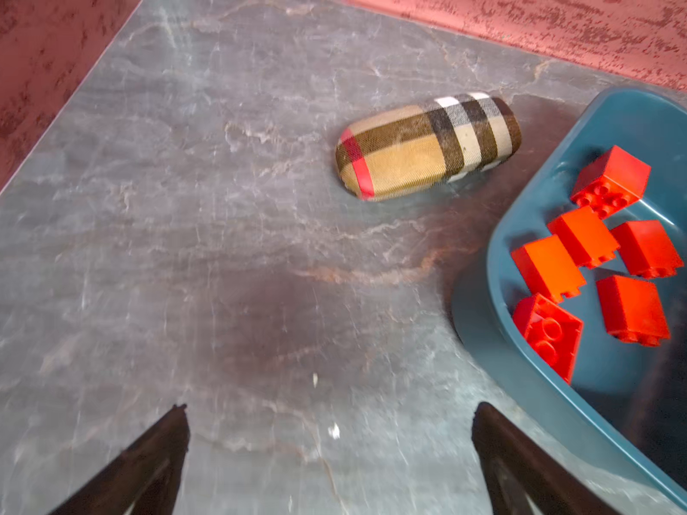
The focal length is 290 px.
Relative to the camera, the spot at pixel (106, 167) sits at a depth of 20.8 centimeters.
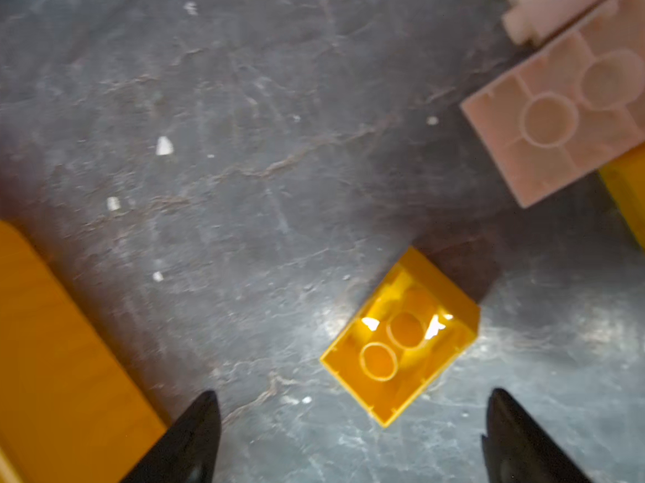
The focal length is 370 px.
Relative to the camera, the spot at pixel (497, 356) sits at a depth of 13.4 centimeters.
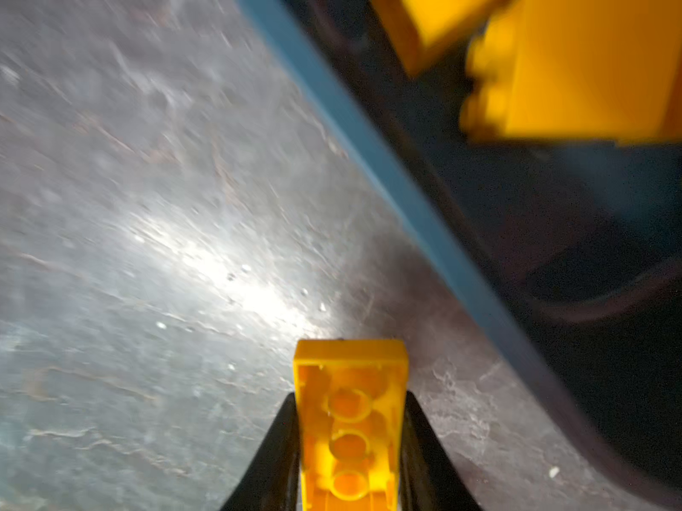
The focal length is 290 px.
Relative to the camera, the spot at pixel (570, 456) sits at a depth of 14.0 centimeters.
